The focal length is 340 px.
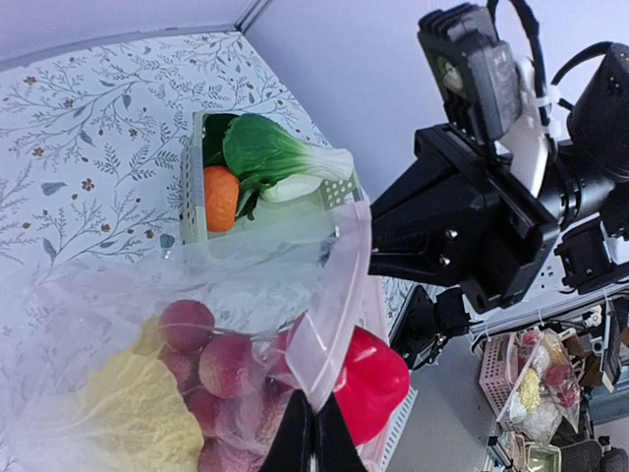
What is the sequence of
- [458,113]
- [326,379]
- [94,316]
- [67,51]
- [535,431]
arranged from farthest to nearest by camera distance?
[535,431], [67,51], [94,316], [458,113], [326,379]

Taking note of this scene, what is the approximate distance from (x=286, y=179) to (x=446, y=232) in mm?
355

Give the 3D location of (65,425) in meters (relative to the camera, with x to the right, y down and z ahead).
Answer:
(-0.239, 0.188, 0.226)

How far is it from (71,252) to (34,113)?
0.657ft

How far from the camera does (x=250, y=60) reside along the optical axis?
65.5 cm

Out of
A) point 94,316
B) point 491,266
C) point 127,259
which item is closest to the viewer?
point 491,266

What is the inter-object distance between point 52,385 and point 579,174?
1.507ft

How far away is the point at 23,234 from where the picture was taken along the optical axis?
0.882ft

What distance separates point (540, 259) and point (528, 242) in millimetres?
11

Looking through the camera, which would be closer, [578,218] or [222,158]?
[578,218]

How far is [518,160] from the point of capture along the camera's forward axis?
0.138 metres

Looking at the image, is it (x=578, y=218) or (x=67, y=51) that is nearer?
(x=578, y=218)

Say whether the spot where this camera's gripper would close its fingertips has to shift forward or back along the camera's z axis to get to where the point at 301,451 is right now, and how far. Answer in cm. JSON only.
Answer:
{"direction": "back", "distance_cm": 3.2}

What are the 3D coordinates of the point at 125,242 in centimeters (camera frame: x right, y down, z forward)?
(-21.8, 1.3, 35.2)

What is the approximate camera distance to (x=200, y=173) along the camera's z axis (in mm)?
361

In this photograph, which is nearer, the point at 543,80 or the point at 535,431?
the point at 543,80

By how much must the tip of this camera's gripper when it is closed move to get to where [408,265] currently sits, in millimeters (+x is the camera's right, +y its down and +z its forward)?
(51, -34, 80)

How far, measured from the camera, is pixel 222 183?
38.4 centimetres

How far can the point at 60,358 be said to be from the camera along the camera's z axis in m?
0.254

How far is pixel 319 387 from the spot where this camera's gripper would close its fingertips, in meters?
0.013

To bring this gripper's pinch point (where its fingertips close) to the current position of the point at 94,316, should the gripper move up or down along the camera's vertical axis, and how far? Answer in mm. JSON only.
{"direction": "down", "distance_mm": 38}

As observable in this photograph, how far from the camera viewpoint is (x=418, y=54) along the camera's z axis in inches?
23.02

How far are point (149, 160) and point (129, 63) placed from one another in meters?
0.195

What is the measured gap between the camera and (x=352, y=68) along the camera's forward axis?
66.5 cm

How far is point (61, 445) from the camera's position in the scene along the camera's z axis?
0.215m

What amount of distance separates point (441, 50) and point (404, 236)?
0.275ft

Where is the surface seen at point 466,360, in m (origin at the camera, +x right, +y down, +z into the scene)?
(0.396, 0.329, 0.753)
